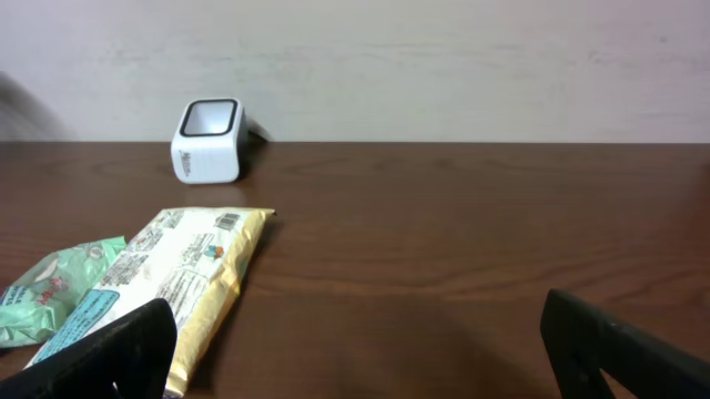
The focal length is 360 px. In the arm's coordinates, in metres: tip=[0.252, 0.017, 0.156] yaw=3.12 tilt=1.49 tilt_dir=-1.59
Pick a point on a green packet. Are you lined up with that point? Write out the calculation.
Green packet: at (40, 299)
Spot straight below the gripper: below the image
Offset right in the image ≈ -0.244 m
Offset up in the image ≈ 0.133 m
Image right, in the arm's axes = (cos(yaw), sin(yaw)) = (cos(3.12), sin(3.12)) = (-1.000, 0.022)
Image up, in the arm's axes = (-sin(yaw), cos(yaw)) = (-0.022, -1.000)
Move = offset right · image right + offset up · image up = -0.244 · (-1.000, 0.022) + 0.133 · (-0.022, -1.000) = (0.241, -0.138) m
Goal = tip + move = (0.252, 0.017) + (0.241, -0.138) = (0.493, -0.121) m
Length of the move = √(0.241² + (-0.138)²) = 0.278 m
Lined up (within 0.02 m)? 0.278 ≥ 0.02, so no
